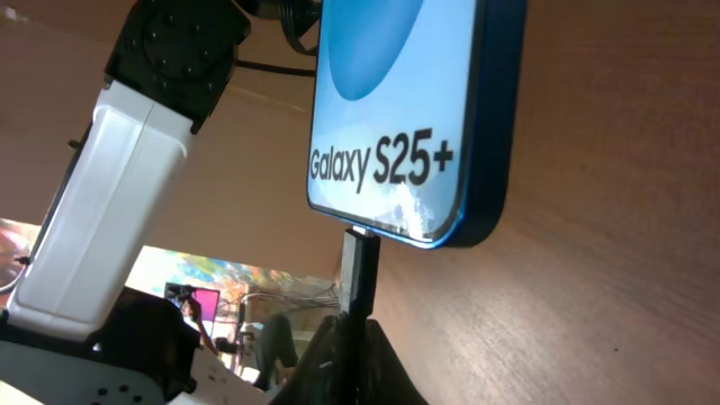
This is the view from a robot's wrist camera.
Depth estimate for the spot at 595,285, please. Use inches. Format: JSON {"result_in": 12.3}
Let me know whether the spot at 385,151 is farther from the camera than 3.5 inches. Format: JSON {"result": false}
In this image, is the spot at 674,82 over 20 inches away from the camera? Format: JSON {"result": false}
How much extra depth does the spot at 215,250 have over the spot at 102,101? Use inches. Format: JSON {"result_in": 25.4}
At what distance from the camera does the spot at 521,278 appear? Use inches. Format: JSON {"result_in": 15.3}
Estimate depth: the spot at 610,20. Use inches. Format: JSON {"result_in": 14.1}
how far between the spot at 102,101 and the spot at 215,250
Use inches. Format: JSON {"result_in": 27.3}
